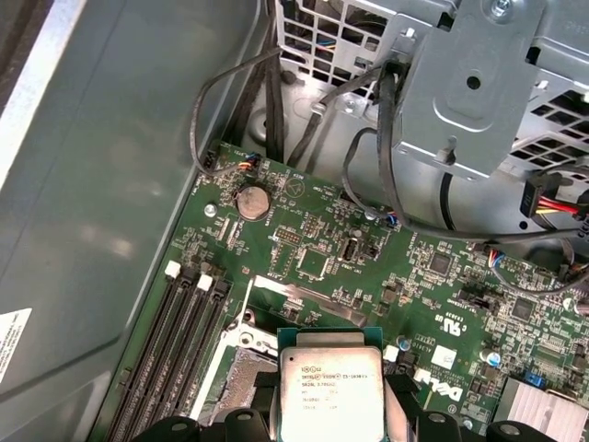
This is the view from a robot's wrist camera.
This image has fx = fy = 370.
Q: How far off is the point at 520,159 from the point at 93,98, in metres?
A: 0.238
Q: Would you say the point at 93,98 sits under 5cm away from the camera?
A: nope
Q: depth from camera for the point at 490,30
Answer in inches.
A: 5.9
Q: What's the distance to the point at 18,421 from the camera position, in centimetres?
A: 14.5
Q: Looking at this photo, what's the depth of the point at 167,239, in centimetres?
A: 22.9
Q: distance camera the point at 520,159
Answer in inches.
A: 9.1
